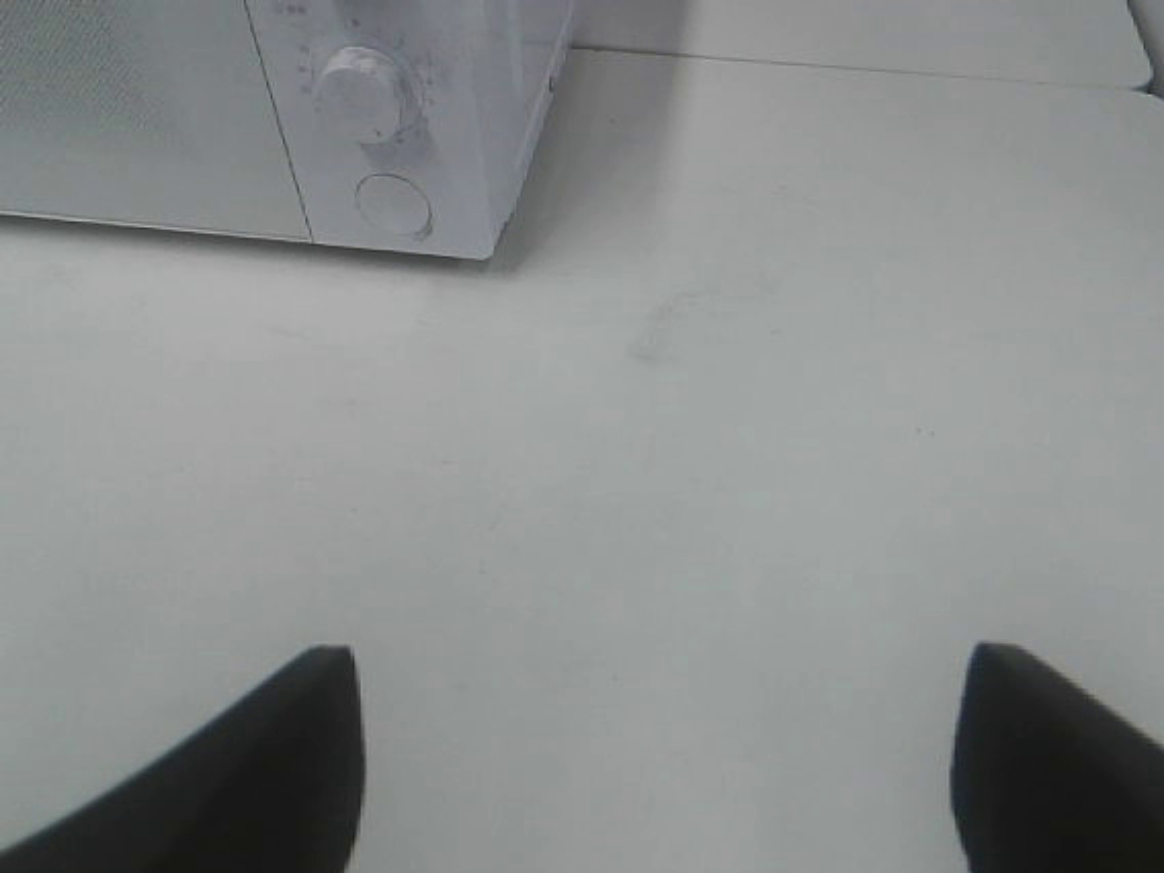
Operator: Edge to edge, how wide is the round button at x=394, y=205, in cm?
Robot: 3.5 centimeters
Operator: Where along the depth axis is the round white knob at x=365, y=101, counting from the camera, in cm?
Robot: 43.9 centimeters
